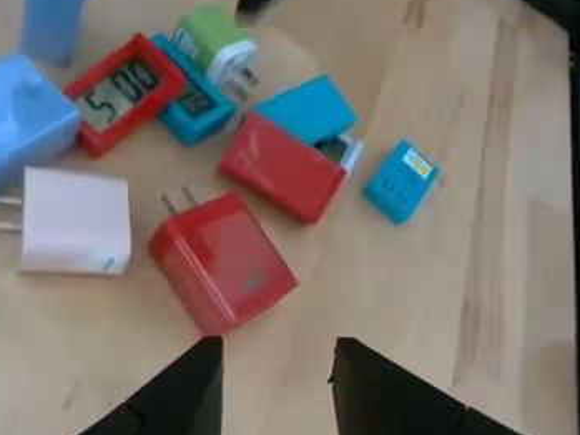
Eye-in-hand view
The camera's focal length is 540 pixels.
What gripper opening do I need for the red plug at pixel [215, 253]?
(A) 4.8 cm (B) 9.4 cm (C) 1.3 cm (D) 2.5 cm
A
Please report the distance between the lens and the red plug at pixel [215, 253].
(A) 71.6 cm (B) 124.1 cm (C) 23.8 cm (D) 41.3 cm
C
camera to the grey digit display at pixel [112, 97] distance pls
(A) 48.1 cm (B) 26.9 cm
B
